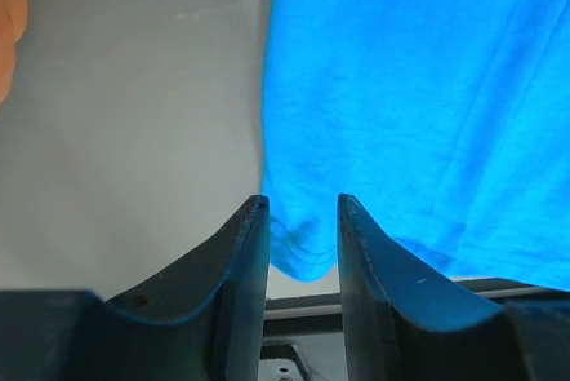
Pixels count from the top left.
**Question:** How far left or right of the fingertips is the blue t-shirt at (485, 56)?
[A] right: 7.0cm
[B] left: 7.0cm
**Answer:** A

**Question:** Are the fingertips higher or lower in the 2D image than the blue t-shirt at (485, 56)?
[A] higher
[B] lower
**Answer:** B

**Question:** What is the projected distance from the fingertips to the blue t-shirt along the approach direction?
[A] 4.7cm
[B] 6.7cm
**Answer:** B

